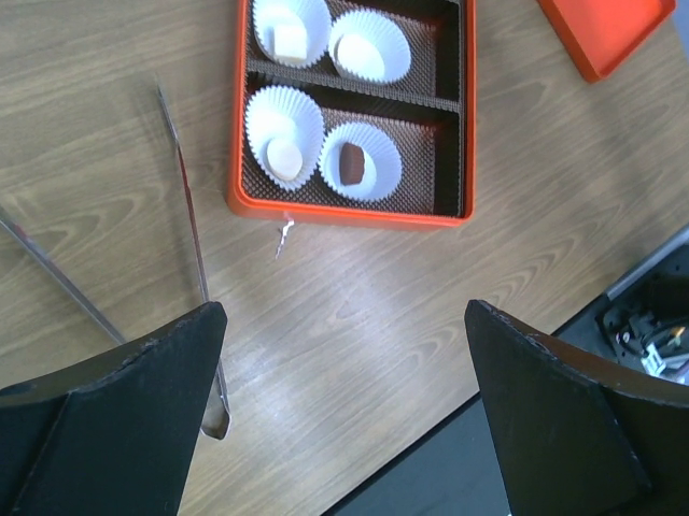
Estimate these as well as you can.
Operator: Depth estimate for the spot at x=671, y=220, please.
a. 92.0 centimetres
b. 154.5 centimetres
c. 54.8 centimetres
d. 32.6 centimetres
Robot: c.
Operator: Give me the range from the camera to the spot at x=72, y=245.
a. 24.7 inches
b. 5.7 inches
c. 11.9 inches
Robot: c.
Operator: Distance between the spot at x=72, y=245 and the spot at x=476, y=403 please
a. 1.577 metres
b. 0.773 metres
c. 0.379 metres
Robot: c.
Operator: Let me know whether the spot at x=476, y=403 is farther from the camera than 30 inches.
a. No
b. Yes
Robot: a.
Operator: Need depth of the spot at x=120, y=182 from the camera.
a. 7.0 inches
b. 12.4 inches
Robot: b.
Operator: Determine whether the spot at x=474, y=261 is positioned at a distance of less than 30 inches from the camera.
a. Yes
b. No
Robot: a.
